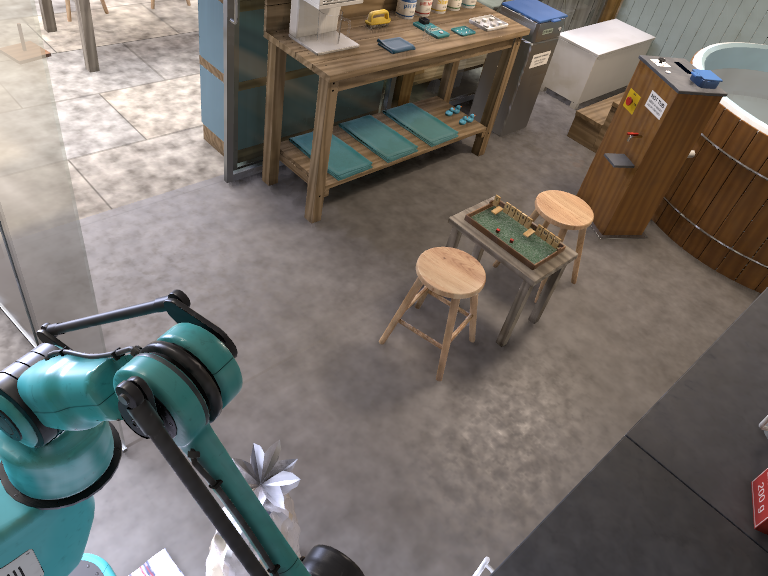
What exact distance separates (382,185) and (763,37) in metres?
3.226

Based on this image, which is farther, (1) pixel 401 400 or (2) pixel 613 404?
(2) pixel 613 404

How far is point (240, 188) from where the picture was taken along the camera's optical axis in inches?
134.86

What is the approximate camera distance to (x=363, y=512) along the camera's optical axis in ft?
7.210

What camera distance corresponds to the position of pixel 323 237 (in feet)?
10.653

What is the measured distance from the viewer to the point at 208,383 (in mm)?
599

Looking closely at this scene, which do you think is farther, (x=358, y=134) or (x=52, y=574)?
(x=358, y=134)

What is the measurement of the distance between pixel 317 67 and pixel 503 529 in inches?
80.78

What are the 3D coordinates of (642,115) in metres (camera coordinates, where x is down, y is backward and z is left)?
(-0.926, -3.334, -1.388)

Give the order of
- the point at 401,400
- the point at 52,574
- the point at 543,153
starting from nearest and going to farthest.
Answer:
the point at 52,574, the point at 401,400, the point at 543,153

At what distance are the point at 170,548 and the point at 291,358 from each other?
886 mm

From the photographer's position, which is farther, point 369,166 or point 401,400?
point 369,166

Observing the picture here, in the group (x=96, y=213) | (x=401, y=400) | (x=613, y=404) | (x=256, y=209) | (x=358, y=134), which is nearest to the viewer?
(x=401, y=400)

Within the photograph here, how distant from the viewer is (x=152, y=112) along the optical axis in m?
3.823

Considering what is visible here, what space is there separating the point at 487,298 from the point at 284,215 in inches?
45.62

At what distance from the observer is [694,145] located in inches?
140.08

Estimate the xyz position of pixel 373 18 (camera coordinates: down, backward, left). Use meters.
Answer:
(-1.382, -3.184, 0.054)

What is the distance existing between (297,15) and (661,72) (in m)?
1.862

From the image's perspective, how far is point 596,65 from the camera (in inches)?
184.54

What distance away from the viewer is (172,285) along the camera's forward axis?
9.247ft

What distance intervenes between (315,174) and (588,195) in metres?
1.755

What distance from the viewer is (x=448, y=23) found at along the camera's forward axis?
11.217ft

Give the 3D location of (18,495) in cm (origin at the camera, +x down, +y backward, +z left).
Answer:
(30.6, -91.5, 53.9)
